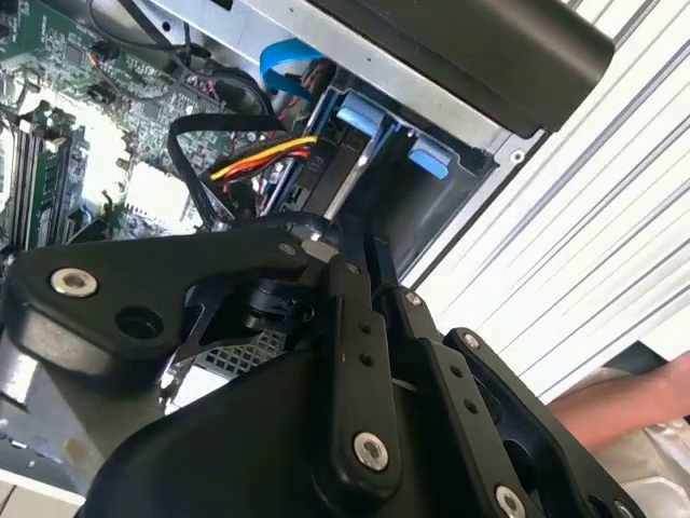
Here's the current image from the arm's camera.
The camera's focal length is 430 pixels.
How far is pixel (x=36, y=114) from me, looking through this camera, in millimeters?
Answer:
It's 320 mm away.
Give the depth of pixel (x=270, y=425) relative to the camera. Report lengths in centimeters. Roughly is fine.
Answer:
Approximately 7 cm.
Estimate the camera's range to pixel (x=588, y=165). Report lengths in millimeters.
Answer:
It's roughly 312 mm from the lens.
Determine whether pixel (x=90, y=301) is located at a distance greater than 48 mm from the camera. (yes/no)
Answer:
Yes.
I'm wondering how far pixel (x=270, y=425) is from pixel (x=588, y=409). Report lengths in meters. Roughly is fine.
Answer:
Approximately 0.57 m.
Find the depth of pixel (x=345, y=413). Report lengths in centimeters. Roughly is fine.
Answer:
It's about 7 cm away.
